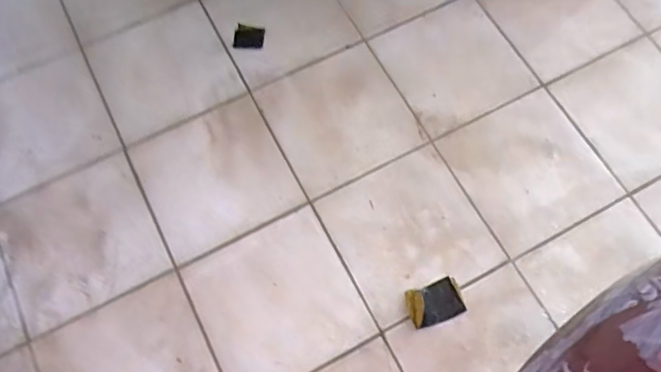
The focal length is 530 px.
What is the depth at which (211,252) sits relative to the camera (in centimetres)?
105.8

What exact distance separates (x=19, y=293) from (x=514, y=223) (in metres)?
0.995

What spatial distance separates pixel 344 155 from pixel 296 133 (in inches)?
4.67

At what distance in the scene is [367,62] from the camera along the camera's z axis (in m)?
1.213

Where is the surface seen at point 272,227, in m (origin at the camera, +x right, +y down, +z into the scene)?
(-0.117, 0.084, 1.071)

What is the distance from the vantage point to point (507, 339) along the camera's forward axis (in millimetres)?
1000

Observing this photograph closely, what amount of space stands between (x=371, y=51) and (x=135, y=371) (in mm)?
840

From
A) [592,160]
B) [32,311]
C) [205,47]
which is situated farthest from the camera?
[205,47]

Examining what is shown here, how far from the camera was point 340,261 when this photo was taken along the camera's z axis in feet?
3.414

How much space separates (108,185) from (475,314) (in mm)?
785

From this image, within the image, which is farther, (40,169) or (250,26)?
(250,26)

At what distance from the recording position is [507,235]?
106.2 cm

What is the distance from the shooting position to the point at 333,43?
1238 millimetres

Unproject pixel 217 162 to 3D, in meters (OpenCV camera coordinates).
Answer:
(-0.242, -0.051, 1.128)

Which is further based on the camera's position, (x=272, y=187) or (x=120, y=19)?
(x=120, y=19)

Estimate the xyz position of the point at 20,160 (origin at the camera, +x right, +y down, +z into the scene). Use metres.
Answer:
(-0.673, -0.056, 1.143)

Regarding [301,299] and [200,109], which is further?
[200,109]

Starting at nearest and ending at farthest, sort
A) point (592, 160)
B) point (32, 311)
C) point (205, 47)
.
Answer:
point (32, 311) → point (592, 160) → point (205, 47)

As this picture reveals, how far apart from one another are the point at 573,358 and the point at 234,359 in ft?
2.095

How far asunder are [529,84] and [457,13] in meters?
0.251

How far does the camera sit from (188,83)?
47.40 inches

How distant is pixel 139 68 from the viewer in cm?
123.8

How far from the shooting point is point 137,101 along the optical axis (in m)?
1.200
